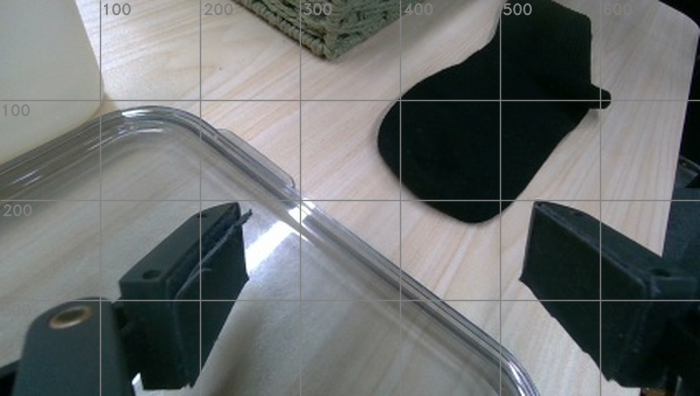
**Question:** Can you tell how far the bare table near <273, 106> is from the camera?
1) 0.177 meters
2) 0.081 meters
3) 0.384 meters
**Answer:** 1) 0.177 meters

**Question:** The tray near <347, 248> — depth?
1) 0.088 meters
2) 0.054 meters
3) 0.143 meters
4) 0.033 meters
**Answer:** 3) 0.143 meters

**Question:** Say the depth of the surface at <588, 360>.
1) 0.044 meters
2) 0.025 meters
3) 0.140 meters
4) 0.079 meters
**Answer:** 3) 0.140 meters

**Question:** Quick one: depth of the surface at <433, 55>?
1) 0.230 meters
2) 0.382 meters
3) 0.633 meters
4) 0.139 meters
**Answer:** 1) 0.230 meters

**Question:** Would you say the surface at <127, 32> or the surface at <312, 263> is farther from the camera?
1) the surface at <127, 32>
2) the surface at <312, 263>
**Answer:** 1) the surface at <127, 32>

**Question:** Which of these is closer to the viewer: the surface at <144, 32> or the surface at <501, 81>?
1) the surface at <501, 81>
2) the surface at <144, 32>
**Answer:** 2) the surface at <144, 32>

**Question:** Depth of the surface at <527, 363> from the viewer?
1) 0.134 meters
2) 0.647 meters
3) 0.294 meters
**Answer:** 1) 0.134 meters

